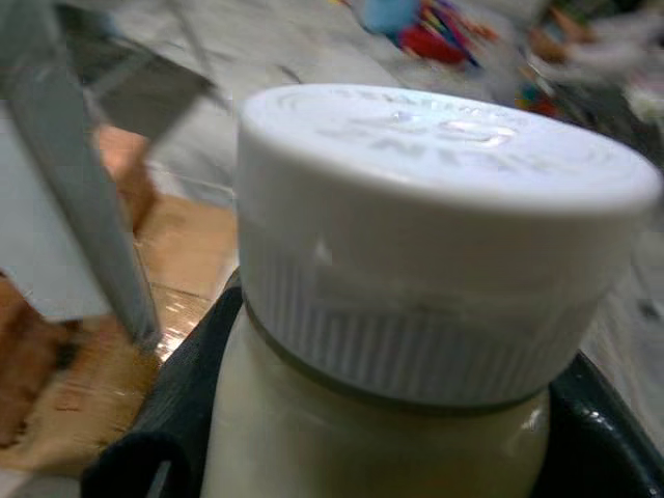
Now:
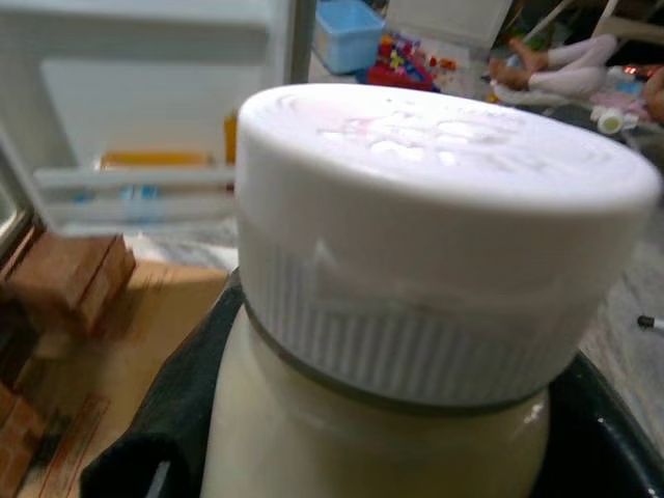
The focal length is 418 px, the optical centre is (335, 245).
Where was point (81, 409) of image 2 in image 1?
[100, 325]
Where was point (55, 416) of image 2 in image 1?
[75, 329]
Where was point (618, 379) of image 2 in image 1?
[612, 359]
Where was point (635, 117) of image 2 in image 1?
out of view
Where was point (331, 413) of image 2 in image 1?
moved
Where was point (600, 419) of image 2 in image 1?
on the gripper
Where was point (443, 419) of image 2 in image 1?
on the gripper
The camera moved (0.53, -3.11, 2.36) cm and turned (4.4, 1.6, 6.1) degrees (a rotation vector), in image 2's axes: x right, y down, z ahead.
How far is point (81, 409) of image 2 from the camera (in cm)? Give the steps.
Same point in image 1: (100, 325)
Lens distortion: small
Without the rotation = (100, 325) rotated by (-4.4, -1.6, -6.1) degrees = (91, 387)
Disparity in y = 387 − 409 = -22 px
Pixels from centre = 387 − 245 = 142 px
Depth = (focal length × move down − pixels from centre × move ahead) ÷ disparity = (418 × (-3.11) − 142 × 2.36) ÷ (-22) = (-1299.98 − 335.12) ÷ (-22) = -1635.1 ÷ (-22) = 74.3 cm
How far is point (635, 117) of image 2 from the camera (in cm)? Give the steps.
Same point in image 1: out of view, so can't triangulate
Depth by eye ≈ 119.6 cm
